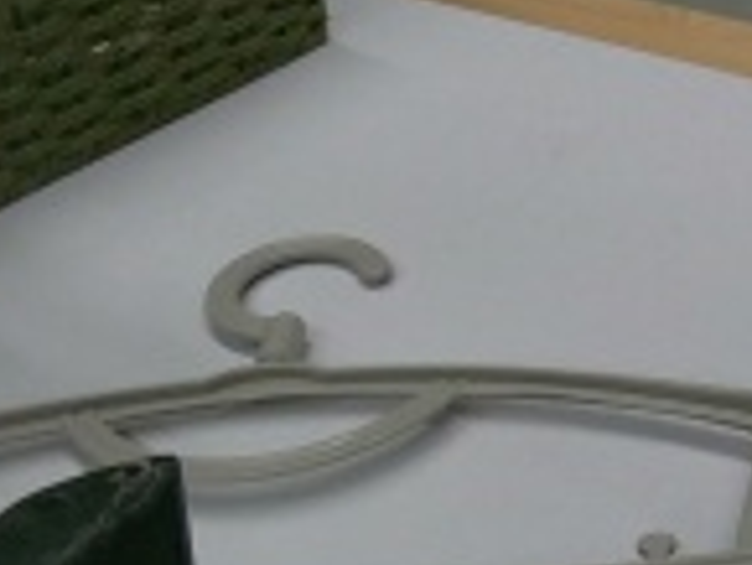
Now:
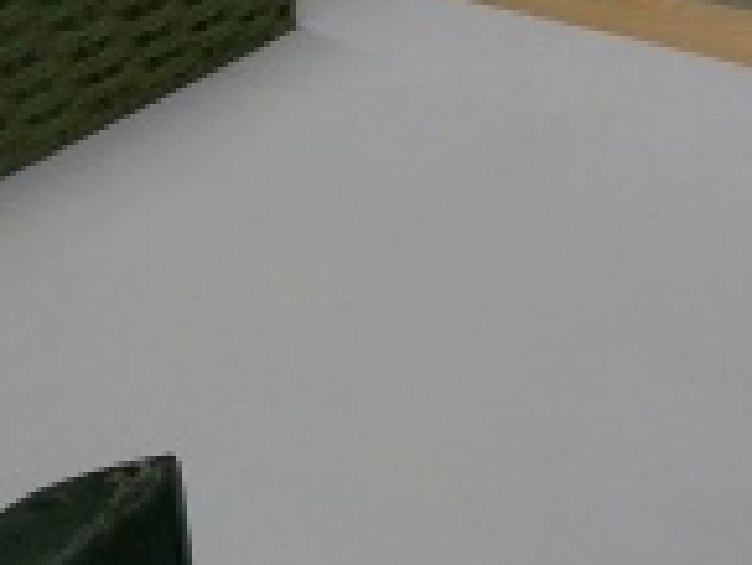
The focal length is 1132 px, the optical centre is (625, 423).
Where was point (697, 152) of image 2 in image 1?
[726, 171]
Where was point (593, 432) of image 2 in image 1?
[623, 451]
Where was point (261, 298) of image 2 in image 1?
[293, 311]
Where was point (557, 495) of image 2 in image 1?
[587, 513]
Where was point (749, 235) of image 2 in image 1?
out of view
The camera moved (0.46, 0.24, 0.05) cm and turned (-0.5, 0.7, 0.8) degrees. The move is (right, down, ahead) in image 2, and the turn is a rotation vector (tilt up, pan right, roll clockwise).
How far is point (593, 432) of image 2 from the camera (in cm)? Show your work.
Match in image 1: (623, 451)
Lens distortion: small
Corrected for the turn = (623, 451) rotated by (0.5, -0.7, -0.8) degrees = (609, 441)
Parallax in x = 609 - 593 = 16 px
Pixels from centre = 609 - 625 = -16 px
Depth = (focal length × move right - pixels from centre × move ahead) / parallax = (1132 × 0.46 - (-16) × 0.05) / 16 = (520.72 - (-0.8)) / 16 = 521.52 / 16 = 32.6 cm
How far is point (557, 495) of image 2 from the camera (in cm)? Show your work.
Match in image 1: (587, 513)
Lens distortion: small
Corrected for the turn = (587, 513) rotated by (0.5, -0.7, -0.8) degrees = (574, 504)
Parallax in x = 574 - 557 = 17 px
Pixels from centre = 574 - 625 = -51 px
Depth = (focal length × move right - pixels from centre × move ahead) / parallax = (1132 × 0.46 - (-51) × 0.05) / 17 = (520.72 - (-2.55)) / 17 = 523.27 / 17 = 30.8 cm
